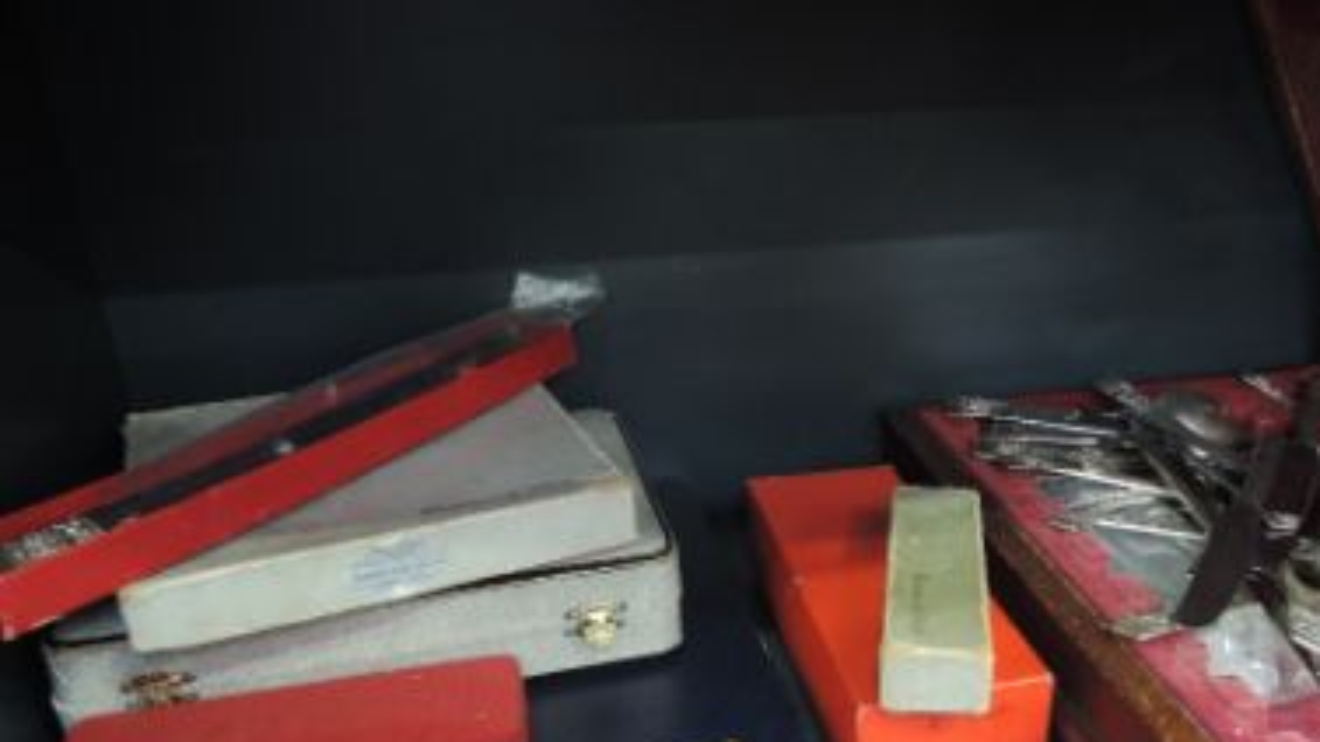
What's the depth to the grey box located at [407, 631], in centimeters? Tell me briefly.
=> Looking through the camera, the grey box located at [407, 631] is about 54.3 cm away.
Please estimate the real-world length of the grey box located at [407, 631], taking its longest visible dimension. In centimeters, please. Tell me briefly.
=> Tip to tip, the grey box located at [407, 631] measures about 23.5 cm.
